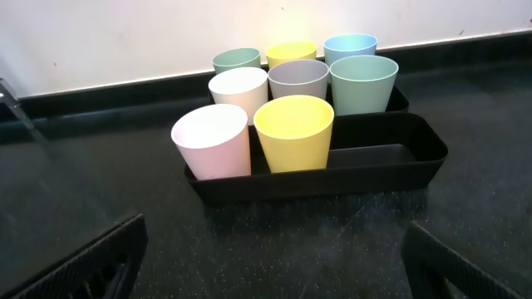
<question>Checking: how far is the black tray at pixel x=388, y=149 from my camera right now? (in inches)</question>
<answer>13.0 inches</answer>
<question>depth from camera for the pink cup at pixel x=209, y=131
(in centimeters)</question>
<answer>31.2 centimeters</answer>
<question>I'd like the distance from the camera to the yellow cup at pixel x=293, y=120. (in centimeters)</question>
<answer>31.6 centimeters</answer>
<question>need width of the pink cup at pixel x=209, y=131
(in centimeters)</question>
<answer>7.0 centimeters</answer>
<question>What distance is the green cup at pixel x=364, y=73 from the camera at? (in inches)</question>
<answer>14.5 inches</answer>
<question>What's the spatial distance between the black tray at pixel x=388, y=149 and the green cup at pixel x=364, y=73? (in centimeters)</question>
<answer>11.3 centimeters</answer>
